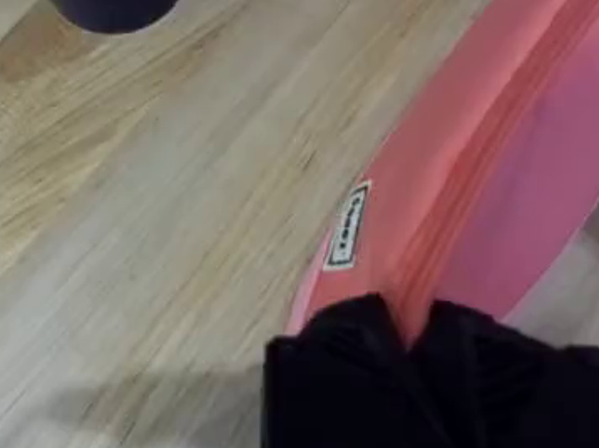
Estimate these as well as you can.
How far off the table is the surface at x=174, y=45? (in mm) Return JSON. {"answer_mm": 0}
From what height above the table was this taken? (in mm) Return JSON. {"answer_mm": 275}
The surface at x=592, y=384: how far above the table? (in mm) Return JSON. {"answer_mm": 172}
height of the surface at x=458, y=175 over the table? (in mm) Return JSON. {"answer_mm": 149}
